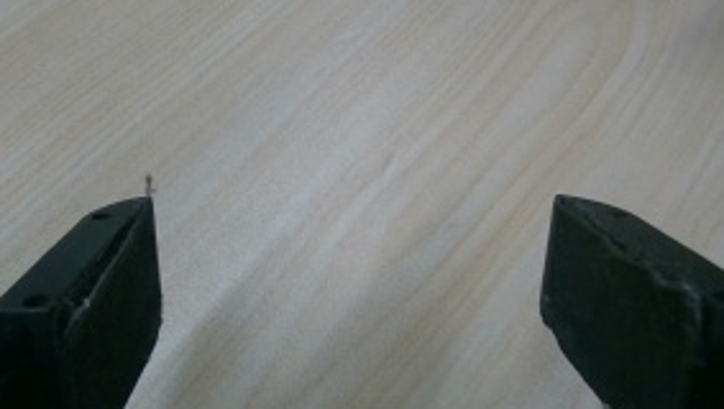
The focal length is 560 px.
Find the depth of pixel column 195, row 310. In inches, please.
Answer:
Estimated at 4.9 inches.
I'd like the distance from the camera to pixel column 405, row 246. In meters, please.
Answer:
I'd say 0.137 meters.
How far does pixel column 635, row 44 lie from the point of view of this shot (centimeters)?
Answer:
Somewhere near 17.3 centimeters.
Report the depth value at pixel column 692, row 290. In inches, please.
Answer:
2.8 inches or so.
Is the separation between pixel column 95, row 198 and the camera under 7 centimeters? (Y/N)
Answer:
N
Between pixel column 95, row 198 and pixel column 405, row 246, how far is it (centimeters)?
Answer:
Straight line: 7.8 centimeters.
